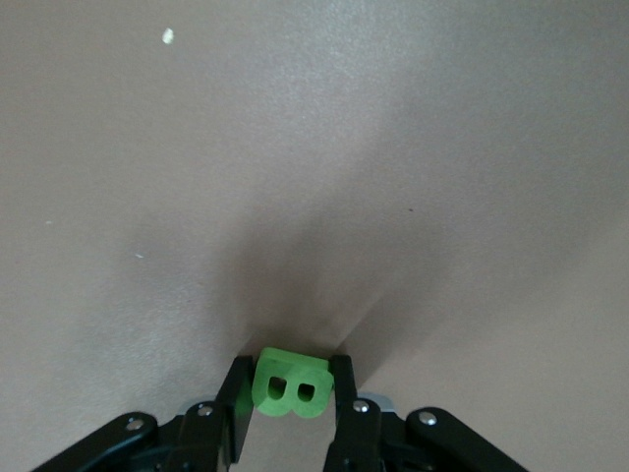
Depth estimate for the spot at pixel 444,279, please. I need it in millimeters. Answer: 154 millimeters
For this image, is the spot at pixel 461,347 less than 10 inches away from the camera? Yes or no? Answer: Yes
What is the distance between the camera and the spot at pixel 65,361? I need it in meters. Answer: 0.158 meters
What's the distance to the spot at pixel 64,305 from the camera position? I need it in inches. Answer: 6.1 inches
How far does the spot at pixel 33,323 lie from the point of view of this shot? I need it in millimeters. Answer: 156 millimeters
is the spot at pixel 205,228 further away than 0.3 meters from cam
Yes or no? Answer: No
